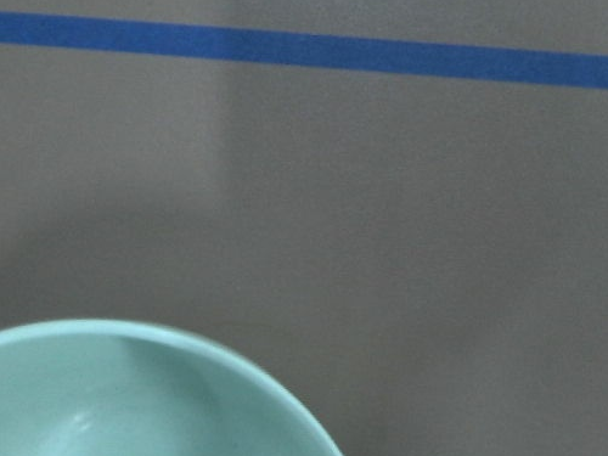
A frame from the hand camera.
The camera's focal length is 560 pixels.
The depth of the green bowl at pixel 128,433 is 7 in.
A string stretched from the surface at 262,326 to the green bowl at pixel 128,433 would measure 2 in.
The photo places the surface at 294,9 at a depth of 7 in.
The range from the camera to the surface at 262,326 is 7 in.
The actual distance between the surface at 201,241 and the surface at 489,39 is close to 4 in.
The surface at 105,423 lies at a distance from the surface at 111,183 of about 3 in.
